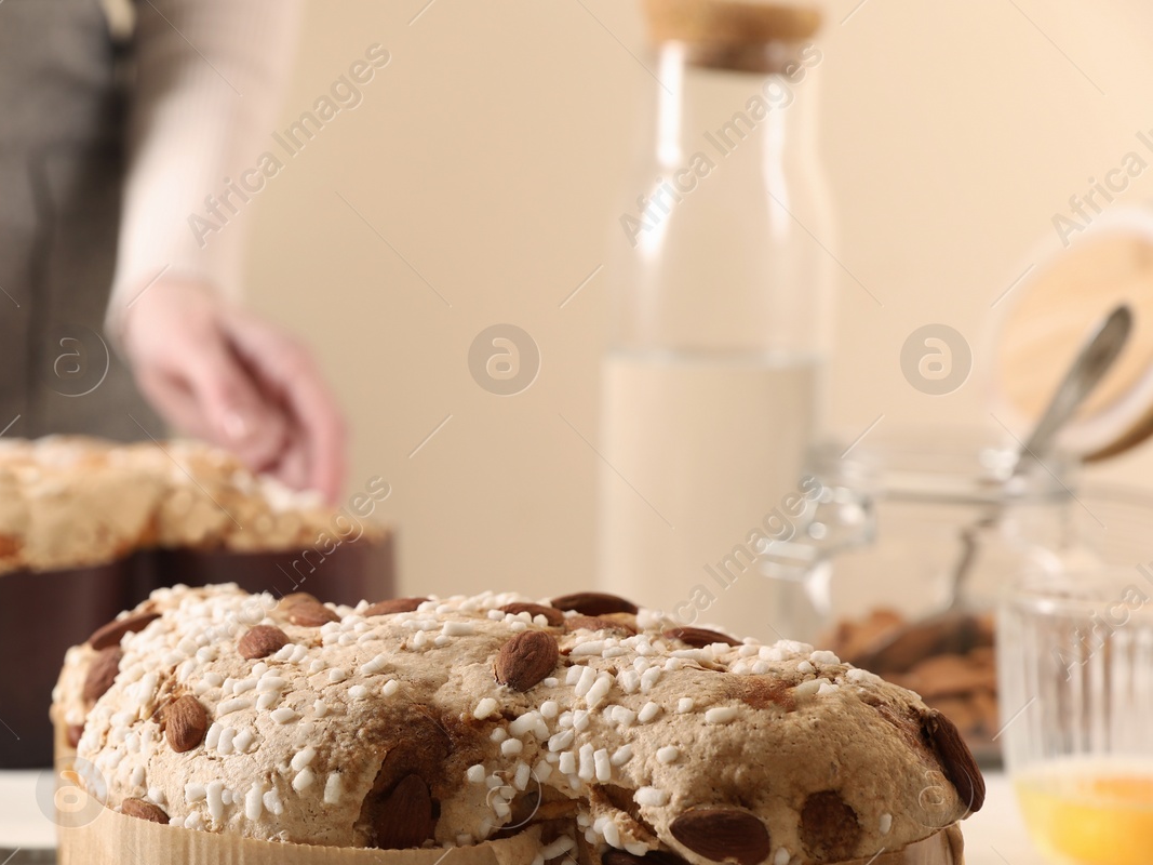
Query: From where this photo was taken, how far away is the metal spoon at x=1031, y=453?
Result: approx. 82.5 cm
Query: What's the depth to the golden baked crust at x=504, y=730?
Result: approx. 54.8 cm
